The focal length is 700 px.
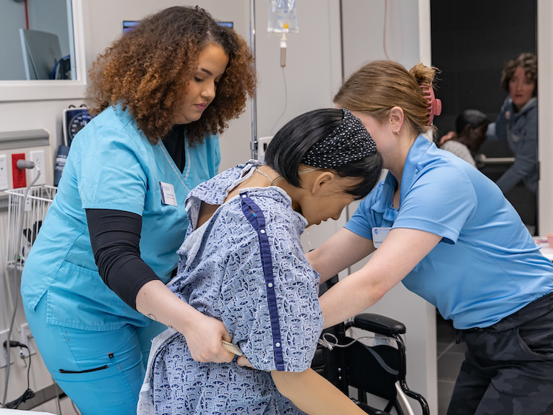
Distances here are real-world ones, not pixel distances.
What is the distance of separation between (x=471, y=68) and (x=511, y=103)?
11.4 inches

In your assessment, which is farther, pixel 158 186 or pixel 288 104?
pixel 288 104

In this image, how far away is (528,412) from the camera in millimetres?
1598

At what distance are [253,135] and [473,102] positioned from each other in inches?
53.4

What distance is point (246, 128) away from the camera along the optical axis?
12.4 feet

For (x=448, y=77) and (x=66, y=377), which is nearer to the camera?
(x=66, y=377)

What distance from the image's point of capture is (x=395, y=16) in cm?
305

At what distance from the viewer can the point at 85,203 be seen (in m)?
1.50

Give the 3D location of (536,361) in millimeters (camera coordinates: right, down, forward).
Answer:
(596, 355, 1622)

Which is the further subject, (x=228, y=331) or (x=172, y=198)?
(x=172, y=198)

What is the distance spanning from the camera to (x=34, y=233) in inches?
92.3

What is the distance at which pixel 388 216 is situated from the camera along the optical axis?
174 cm

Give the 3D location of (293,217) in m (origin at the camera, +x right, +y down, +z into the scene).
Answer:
(0.03, 0.02, 1.31)

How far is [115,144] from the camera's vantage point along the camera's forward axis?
157 centimetres

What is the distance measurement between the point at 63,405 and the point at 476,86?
8.48ft

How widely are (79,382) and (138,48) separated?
0.83 metres

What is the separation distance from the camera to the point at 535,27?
3502 mm

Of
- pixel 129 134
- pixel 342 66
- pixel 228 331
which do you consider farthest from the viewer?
pixel 342 66

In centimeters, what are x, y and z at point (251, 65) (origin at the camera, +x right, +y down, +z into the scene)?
(-7, -39, 193)

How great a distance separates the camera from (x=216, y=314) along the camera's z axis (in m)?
1.33

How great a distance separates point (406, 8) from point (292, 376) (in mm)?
2058

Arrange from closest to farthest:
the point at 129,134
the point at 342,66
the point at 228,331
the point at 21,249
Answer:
the point at 228,331
the point at 129,134
the point at 21,249
the point at 342,66

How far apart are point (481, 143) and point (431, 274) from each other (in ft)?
7.58
